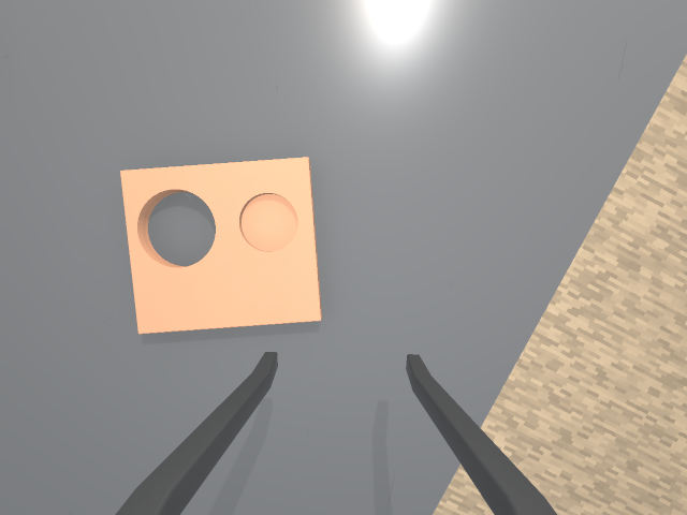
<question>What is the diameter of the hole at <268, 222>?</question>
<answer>0.037 m</answer>
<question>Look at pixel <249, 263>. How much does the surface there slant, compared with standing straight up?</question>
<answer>90°</answer>
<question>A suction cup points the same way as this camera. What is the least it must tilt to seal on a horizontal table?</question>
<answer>3°</answer>
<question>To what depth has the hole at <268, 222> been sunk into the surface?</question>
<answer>0.004 m</answer>
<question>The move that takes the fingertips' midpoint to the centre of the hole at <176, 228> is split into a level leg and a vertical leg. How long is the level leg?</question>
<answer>0.124 m</answer>
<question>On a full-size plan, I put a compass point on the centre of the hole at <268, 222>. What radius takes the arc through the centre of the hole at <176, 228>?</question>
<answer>0.057 m</answer>
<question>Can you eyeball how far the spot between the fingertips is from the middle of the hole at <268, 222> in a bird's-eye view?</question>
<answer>0.087 m</answer>
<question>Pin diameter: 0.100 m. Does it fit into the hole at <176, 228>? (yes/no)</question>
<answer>No</answer>
